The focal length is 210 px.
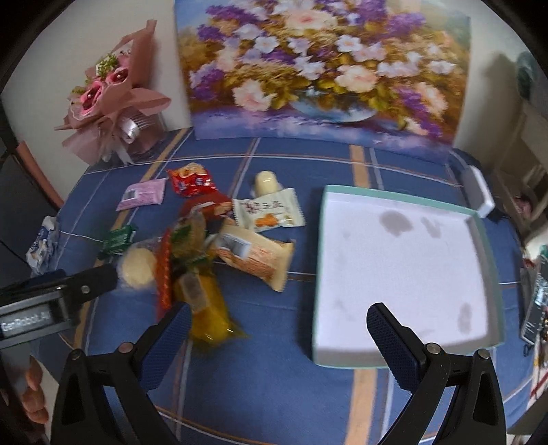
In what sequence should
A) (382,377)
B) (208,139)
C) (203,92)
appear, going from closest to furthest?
(382,377)
(203,92)
(208,139)

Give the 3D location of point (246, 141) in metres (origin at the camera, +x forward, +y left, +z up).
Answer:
(0.404, 0.063, 0.207)

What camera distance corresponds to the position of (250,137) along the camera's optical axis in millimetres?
411

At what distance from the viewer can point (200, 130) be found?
16.25 inches

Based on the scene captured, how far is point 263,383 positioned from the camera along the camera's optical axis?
180 millimetres

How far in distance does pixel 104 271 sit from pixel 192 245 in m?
0.112

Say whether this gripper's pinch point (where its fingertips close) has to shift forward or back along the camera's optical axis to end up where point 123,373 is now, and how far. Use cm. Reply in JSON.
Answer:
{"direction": "back", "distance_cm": 8.4}

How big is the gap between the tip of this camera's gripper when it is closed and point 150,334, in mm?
80

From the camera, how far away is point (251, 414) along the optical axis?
6.35 inches

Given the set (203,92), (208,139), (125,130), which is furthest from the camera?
(208,139)

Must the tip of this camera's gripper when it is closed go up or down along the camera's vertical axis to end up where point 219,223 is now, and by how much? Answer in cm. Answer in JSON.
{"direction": "up", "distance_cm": 6.1}

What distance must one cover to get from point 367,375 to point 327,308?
90 mm

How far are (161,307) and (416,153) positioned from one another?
1.691 feet

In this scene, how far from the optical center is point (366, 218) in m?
0.275

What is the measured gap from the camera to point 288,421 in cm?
15.4

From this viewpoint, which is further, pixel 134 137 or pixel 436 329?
pixel 134 137

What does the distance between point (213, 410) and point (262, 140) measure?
0.460 meters

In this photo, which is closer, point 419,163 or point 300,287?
point 300,287

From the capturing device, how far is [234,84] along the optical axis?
1.063ft

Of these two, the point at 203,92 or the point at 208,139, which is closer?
the point at 203,92

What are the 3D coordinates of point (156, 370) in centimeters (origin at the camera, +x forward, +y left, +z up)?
(6.0, 4.7, -5.1)

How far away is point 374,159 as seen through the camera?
1.150 ft

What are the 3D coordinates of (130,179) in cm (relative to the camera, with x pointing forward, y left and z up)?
(38.6, 33.8, 14.1)

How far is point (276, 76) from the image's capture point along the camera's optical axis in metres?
0.303

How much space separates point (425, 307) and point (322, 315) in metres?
0.132

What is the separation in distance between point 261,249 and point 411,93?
39.2 cm

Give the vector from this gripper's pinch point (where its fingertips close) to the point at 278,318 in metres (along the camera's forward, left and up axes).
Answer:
(0.088, 0.000, -0.048)
